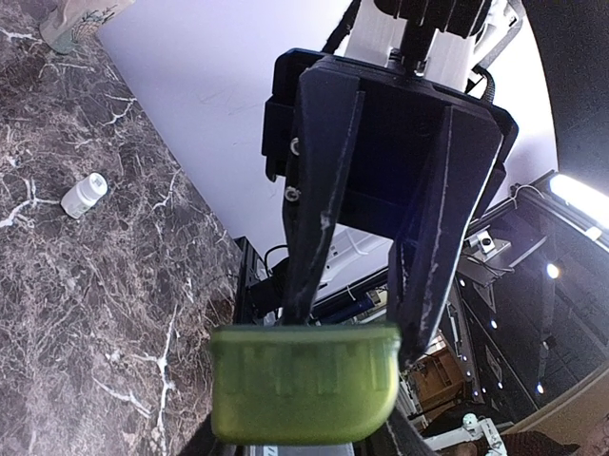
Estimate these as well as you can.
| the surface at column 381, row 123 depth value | 0.111 m |
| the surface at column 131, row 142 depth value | 0.484 m |
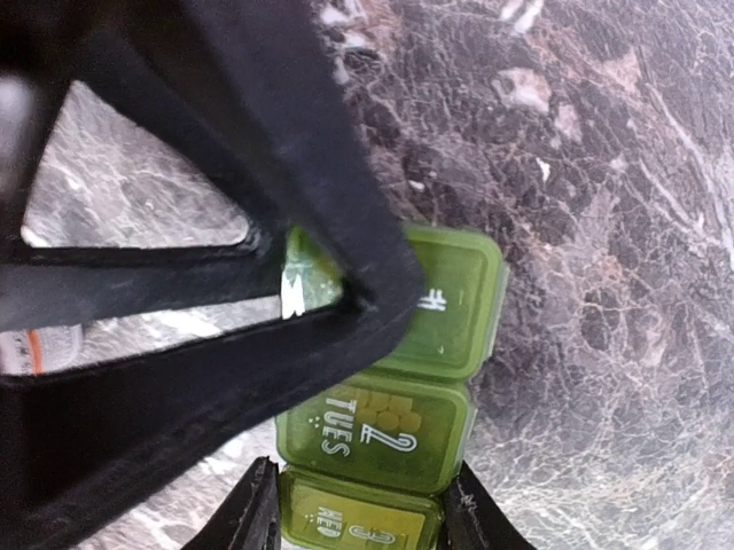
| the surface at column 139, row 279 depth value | 0.064 m |
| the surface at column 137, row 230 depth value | 0.104 m |
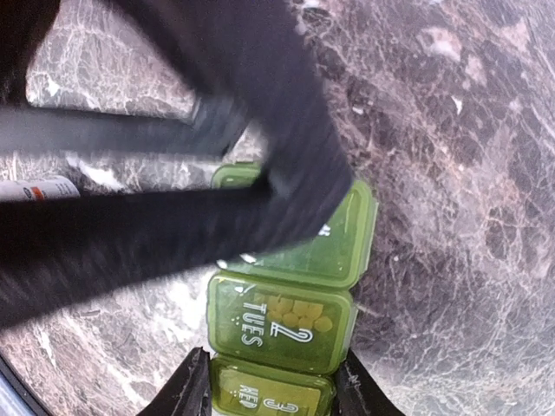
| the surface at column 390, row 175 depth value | 0.090 m |
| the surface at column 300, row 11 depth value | 0.087 m |
